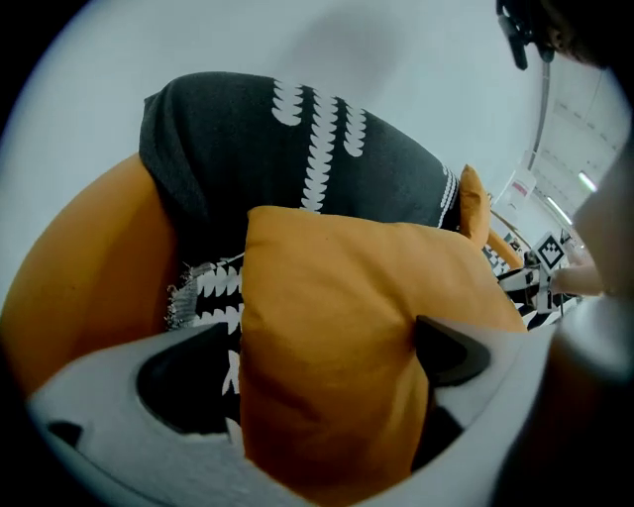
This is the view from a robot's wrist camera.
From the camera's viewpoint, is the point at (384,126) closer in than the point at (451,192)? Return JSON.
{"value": true}
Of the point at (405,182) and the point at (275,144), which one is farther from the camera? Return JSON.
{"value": "point at (405,182)"}
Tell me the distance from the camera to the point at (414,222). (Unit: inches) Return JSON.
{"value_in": 18.7}
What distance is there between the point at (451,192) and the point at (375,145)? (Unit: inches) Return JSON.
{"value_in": 20.9}
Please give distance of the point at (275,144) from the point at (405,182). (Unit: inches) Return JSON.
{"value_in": 13.7}
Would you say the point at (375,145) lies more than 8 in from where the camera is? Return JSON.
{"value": true}
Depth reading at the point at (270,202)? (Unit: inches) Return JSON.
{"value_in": 9.3}
